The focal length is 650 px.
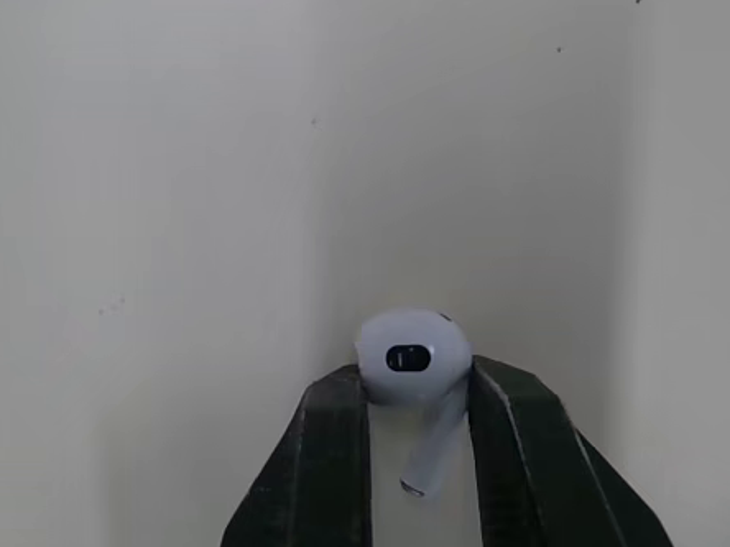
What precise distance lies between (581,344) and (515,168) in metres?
0.03

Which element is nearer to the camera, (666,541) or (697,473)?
(666,541)

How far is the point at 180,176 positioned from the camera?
97 millimetres

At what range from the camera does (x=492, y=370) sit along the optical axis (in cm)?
9.1

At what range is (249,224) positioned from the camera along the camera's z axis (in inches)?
3.88

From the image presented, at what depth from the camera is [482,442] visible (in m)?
0.09

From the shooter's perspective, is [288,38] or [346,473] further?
[288,38]

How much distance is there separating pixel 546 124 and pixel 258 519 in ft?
0.23

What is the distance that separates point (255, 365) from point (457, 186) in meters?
0.04

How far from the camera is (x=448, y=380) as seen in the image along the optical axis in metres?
0.09

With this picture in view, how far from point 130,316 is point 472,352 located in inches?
2.13

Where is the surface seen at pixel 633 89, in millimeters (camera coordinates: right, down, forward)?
(41, -28, 99)

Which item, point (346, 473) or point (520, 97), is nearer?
point (346, 473)

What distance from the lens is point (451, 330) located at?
9.5cm

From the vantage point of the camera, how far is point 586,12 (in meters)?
0.10

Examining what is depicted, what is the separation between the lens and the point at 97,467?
0.10 m

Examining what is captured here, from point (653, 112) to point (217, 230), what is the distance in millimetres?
69

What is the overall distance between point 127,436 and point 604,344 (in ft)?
0.26

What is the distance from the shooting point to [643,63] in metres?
0.10

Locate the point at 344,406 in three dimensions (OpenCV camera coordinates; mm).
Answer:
(-3, 17, 79)

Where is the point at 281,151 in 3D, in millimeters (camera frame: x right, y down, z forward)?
(-12, -18, 97)
